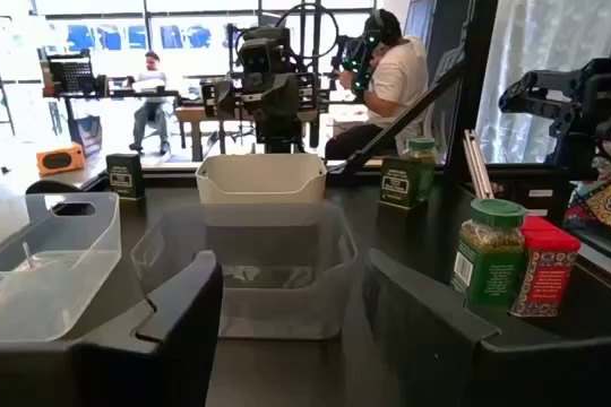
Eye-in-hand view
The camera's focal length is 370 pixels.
> hey, is the green lid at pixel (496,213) to the right of the gripper right now?
[A] Yes
[B] No
A
> Determine whether the gripper fingers lie to the left or right of the green-lidded jar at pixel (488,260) in image coordinates.
[A] left
[B] right
A
